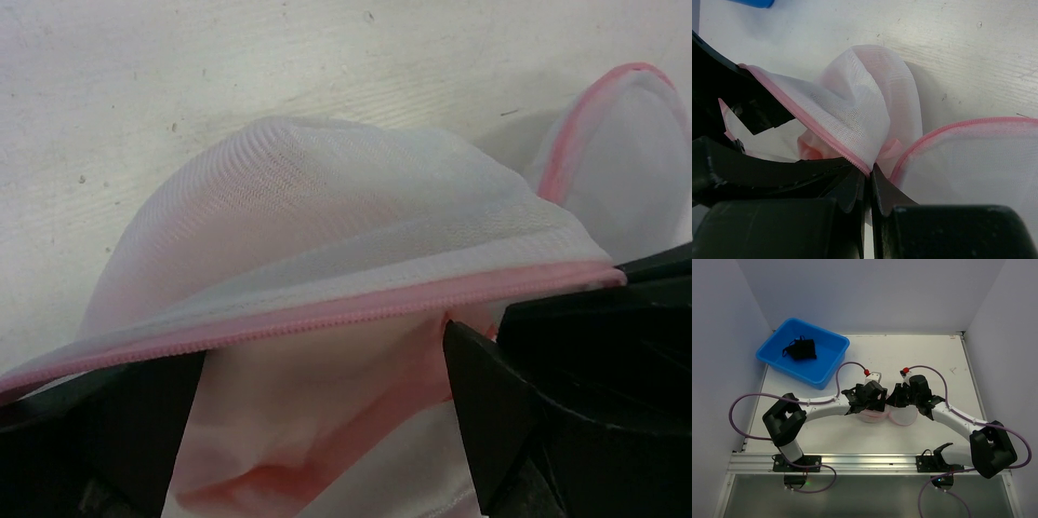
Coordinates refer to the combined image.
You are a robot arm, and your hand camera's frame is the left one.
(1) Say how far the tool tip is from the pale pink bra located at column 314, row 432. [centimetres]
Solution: It measures 5.9 cm.
